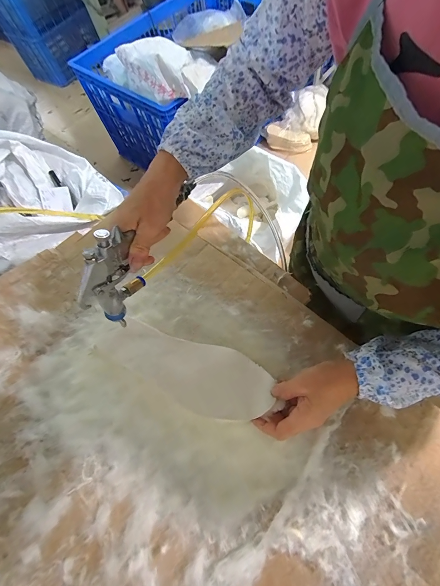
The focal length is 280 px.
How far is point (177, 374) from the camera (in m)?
0.386
